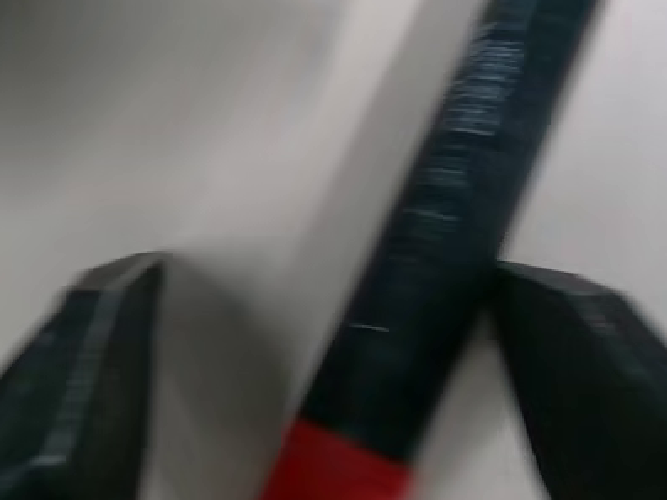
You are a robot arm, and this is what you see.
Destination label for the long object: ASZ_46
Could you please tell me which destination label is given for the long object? ASZ_46
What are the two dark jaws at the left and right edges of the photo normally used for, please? They are normally used for gripping and holding objects.
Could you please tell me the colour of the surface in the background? Light grey
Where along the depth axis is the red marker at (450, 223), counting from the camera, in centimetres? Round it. Close to 10 cm.
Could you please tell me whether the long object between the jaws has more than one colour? Yes, it does.
